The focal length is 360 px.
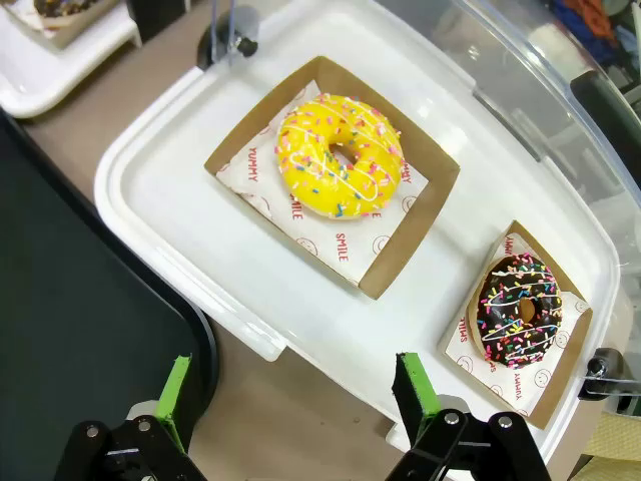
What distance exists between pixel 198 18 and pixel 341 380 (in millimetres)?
330

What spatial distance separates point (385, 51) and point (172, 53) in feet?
0.632

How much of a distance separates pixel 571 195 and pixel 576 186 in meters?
0.011

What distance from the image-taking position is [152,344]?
22.4 cm

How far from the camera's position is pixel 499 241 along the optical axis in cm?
26.7

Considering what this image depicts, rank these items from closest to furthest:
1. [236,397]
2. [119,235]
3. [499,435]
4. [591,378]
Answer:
[499,435] → [119,235] → [236,397] → [591,378]

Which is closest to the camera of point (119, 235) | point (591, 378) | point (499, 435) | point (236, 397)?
point (499, 435)

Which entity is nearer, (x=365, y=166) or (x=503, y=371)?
(x=365, y=166)

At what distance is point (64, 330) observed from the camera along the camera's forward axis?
0.686 ft

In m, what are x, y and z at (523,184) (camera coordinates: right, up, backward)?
(0.196, 0.061, -0.312)

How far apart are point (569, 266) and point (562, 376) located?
115 mm

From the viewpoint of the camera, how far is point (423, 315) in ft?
0.882

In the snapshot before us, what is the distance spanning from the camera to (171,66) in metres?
0.262

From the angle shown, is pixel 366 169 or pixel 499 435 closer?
pixel 499 435

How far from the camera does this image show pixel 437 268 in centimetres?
27.8

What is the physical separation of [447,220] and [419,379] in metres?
0.201

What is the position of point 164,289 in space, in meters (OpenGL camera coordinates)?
(-0.106, -0.028, -0.230)

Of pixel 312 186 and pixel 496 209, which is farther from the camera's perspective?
pixel 496 209

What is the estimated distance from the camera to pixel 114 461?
77 mm

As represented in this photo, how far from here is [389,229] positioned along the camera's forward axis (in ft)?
0.876

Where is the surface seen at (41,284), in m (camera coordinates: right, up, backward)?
(-0.205, -0.027, -0.210)

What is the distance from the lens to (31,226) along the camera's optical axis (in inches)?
8.40

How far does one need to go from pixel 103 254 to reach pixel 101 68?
0.165 m
